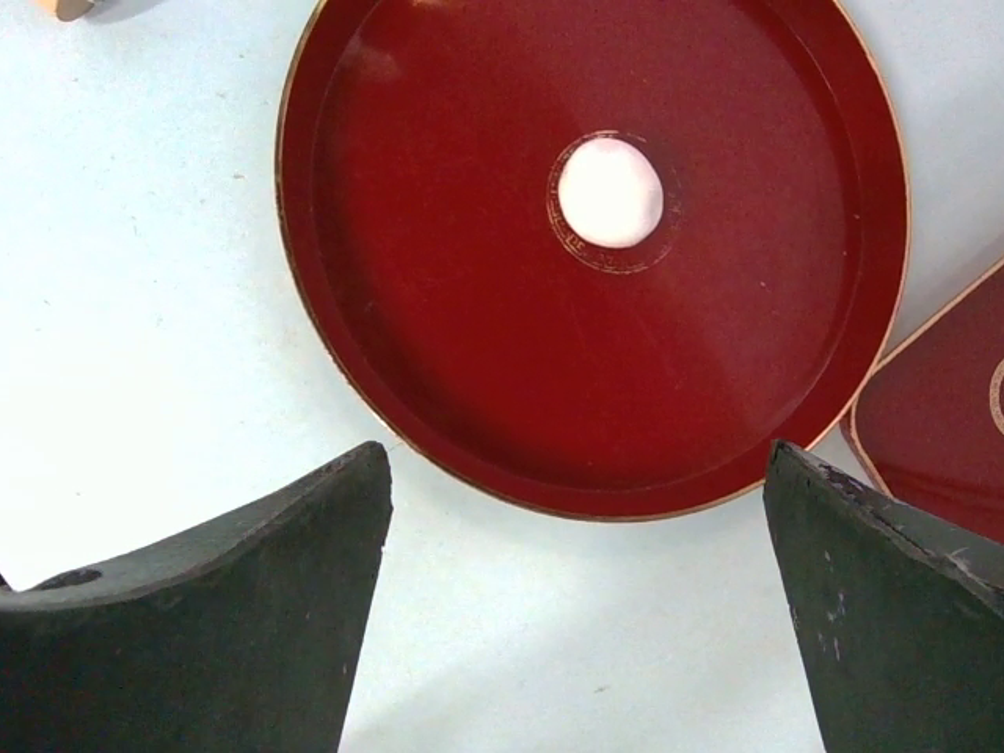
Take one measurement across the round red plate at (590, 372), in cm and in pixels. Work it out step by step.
Physical span ≈ 29.2 cm
Edge pixels: (291, 259), (905, 259)
Span in the image = 905 - 291 = 614 px
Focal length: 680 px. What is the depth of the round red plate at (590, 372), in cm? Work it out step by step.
Distance = focal length * physical span / span in the image = 680 * 29.2 / 614 = 32.3 cm
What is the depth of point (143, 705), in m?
0.065
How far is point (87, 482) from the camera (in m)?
0.273
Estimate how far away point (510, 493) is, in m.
0.291
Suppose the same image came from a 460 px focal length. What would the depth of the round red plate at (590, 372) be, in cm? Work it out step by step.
Distance = focal length * physical span / span in the image = 460 * 29.2 / 614 = 21.9 cm
